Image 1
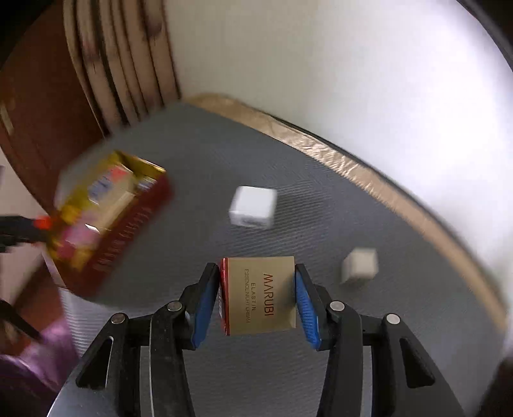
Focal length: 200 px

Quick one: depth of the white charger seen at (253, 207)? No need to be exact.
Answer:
about 254mm
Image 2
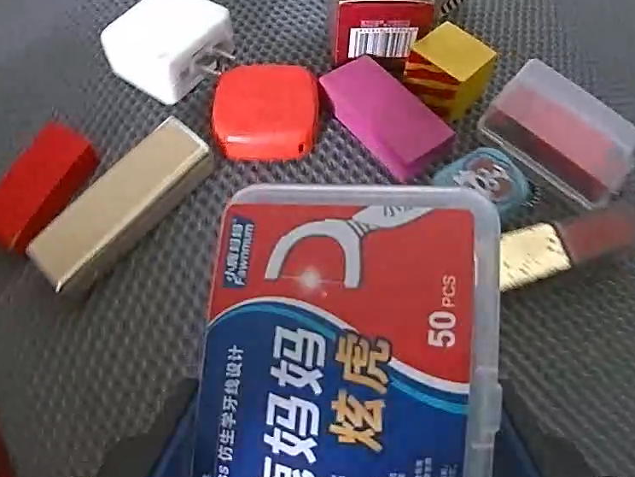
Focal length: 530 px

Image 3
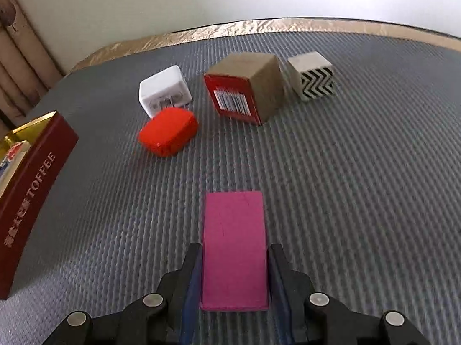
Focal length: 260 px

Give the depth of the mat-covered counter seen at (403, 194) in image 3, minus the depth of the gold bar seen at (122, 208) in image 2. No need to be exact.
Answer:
-47mm
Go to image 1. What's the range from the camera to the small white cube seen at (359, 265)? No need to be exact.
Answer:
about 201mm
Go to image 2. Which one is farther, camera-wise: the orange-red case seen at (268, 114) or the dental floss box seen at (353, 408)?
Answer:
the orange-red case
